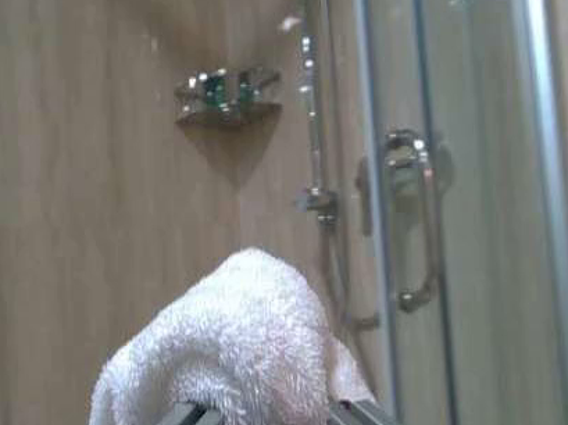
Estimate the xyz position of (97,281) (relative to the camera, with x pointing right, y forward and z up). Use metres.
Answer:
(-0.462, 1.075, -0.127)

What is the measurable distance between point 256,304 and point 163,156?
44.18 inches

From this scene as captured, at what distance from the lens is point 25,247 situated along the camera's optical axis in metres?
0.973

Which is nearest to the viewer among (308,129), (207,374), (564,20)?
(207,374)

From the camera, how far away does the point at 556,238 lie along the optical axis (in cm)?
76.8

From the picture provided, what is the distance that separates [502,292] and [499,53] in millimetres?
317

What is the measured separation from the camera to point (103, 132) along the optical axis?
3.719 ft

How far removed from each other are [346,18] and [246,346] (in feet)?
3.381

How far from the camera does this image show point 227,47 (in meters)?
1.440

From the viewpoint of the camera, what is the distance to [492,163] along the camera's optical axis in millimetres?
856

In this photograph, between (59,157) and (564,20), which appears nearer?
(564,20)

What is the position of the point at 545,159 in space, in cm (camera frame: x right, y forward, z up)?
(42.2, 77.5, 6.4)

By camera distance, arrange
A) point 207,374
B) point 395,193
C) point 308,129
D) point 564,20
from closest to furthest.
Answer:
point 207,374 → point 564,20 → point 395,193 → point 308,129

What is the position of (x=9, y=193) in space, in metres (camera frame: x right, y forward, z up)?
(-0.620, 0.964, 0.032)

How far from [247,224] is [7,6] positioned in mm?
747

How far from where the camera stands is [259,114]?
1317 millimetres

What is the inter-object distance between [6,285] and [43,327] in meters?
0.107

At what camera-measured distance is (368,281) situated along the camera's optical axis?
1055 millimetres

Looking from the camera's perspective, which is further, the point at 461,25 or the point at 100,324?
the point at 100,324

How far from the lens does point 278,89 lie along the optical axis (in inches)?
50.26

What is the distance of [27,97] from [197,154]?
468 mm

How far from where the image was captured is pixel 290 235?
4.041 feet

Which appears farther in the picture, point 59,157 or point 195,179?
point 195,179
